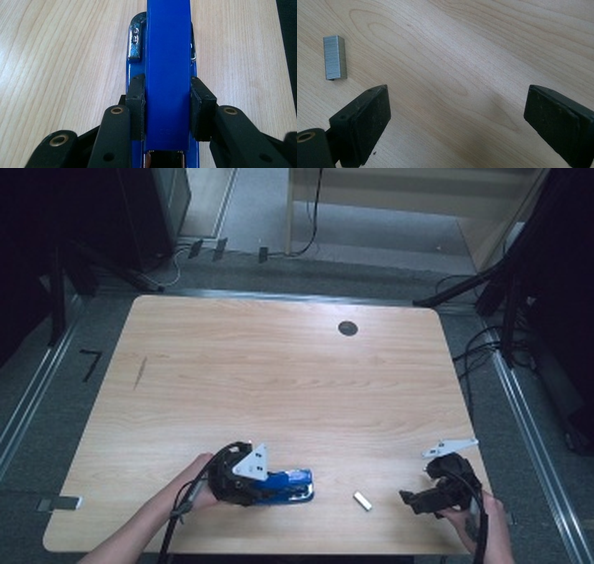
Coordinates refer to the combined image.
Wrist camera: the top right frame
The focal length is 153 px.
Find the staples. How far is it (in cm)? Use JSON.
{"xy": [334, 57], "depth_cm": 12.3}
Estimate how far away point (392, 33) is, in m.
0.131
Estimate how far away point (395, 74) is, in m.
0.127
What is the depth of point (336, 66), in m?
0.122
